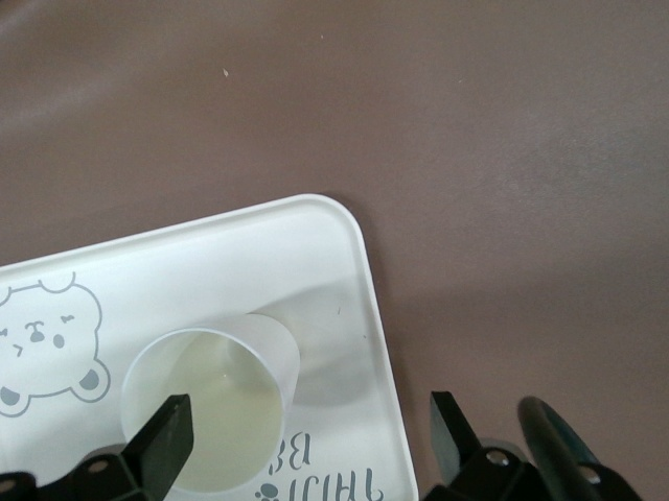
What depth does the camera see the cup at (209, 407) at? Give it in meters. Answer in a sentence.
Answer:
In this image, the depth of the cup at (209, 407) is roughly 0.238 metres.
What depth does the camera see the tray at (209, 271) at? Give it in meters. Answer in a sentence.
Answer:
In this image, the depth of the tray at (209, 271) is roughly 0.261 metres.
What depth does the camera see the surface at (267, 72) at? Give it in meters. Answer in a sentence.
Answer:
In this image, the depth of the surface at (267, 72) is roughly 0.253 metres.
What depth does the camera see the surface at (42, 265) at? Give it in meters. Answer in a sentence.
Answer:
In this image, the depth of the surface at (42, 265) is roughly 0.274 metres.
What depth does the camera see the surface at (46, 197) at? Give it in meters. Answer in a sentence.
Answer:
In this image, the depth of the surface at (46, 197) is roughly 0.274 metres.
